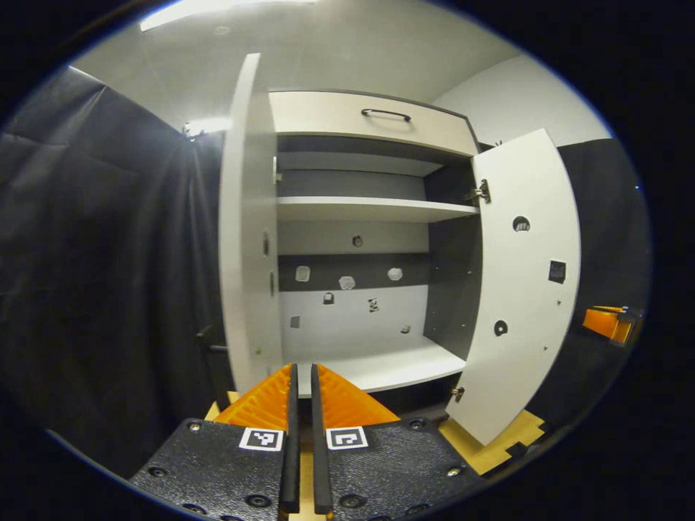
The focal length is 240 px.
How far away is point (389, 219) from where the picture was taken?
2.310 feet

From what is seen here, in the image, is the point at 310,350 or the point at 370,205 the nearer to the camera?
the point at 370,205

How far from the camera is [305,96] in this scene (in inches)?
15.35

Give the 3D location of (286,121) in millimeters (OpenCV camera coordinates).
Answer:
(-108, -326, 383)

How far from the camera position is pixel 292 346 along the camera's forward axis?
735mm

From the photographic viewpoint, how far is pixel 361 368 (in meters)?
0.588

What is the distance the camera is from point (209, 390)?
862 mm

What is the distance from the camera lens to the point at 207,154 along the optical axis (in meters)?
0.879

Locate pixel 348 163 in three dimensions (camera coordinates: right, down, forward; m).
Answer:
(0.014, -0.321, 0.629)

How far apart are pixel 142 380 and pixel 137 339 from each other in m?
0.166

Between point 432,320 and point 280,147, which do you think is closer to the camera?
point 280,147

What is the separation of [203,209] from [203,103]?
742 millimetres

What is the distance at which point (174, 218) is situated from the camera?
75.9 centimetres

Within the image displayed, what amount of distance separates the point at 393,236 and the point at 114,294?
90.7 centimetres

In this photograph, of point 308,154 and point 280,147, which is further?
point 308,154

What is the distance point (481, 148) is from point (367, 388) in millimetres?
755

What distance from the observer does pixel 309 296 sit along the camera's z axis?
0.735 metres

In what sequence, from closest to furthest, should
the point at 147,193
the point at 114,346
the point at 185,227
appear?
the point at 114,346 → the point at 147,193 → the point at 185,227

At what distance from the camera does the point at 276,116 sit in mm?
378

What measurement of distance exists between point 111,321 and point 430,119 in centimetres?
104.6

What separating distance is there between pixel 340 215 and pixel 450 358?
1.845 feet

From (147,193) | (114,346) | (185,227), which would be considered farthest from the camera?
(185,227)

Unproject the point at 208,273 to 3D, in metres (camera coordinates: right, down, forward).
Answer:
(-0.616, 0.068, 0.901)
